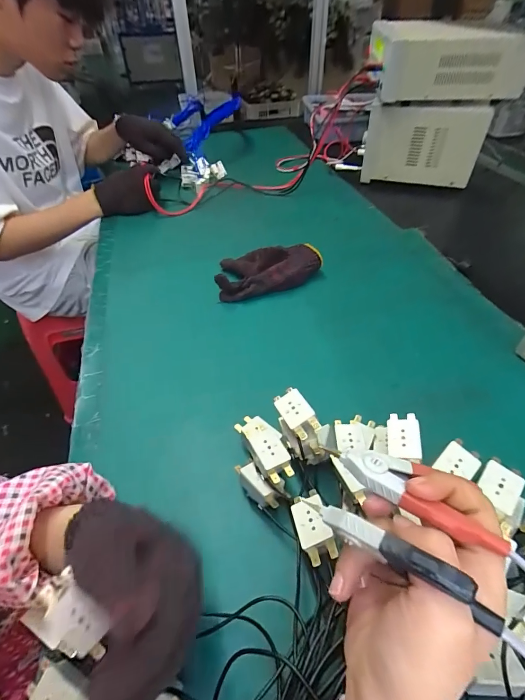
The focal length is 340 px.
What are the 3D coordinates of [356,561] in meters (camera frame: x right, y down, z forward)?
(0.052, 0.116, 0.188)

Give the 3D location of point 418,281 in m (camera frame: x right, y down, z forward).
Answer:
(0.282, -0.123, 0.617)

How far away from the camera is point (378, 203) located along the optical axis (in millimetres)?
933

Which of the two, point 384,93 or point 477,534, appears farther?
point 384,93

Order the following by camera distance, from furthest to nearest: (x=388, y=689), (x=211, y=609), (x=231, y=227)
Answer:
(x=231, y=227) → (x=211, y=609) → (x=388, y=689)

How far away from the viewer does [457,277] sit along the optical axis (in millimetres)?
616

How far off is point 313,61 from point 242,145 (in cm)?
56.0

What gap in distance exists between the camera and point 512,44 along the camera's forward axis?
0.68m

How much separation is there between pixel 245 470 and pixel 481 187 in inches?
35.72

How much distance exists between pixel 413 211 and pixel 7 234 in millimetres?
970

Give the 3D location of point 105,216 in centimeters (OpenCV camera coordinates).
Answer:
(-34.5, -29.3, 75.5)

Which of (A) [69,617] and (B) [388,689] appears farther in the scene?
(A) [69,617]

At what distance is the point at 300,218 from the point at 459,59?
442mm

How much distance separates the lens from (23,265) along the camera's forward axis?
78.4 centimetres

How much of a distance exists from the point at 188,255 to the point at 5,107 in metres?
0.46

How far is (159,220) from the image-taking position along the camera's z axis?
0.75 metres

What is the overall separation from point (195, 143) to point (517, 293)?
0.94 metres

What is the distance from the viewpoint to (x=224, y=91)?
6.728ft

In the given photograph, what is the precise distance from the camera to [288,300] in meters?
0.57

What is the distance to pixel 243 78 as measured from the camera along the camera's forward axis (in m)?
2.09

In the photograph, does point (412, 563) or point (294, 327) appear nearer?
point (412, 563)

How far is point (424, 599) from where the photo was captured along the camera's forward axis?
15.2 centimetres

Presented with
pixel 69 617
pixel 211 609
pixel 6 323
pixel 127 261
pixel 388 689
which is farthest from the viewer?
pixel 6 323
